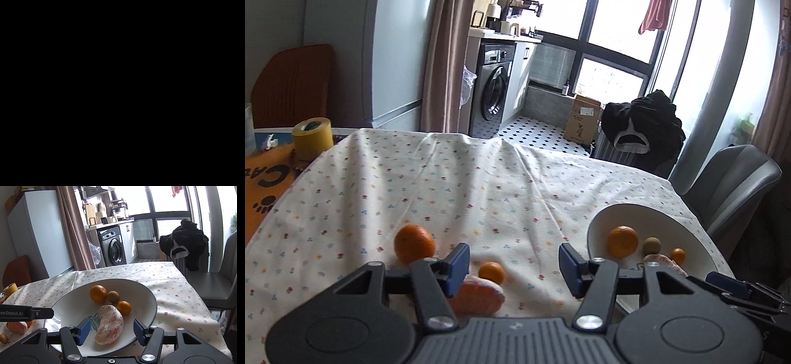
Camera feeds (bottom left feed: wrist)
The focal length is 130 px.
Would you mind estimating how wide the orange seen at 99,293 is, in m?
0.037 m
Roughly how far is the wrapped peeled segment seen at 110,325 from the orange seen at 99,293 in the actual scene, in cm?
9.1 cm
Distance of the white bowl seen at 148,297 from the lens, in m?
0.218 m
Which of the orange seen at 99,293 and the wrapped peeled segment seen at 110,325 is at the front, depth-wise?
the wrapped peeled segment
